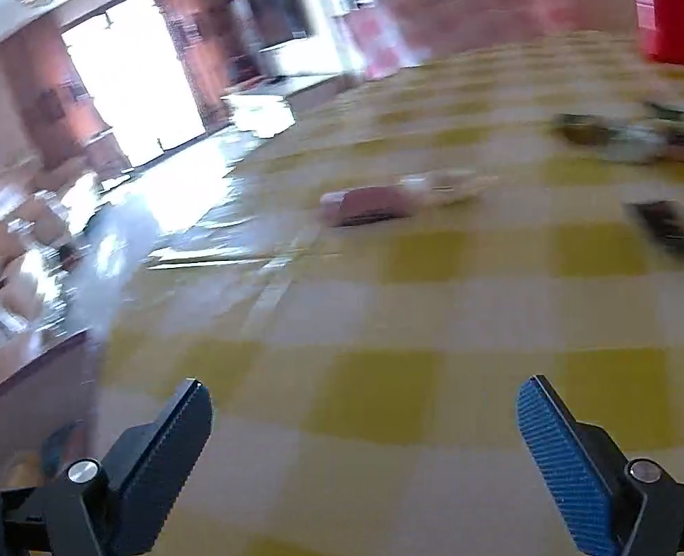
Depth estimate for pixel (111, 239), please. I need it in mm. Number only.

3173

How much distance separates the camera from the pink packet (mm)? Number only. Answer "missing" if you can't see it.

329

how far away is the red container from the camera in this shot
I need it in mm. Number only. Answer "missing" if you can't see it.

434

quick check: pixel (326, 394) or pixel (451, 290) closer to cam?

pixel (326, 394)

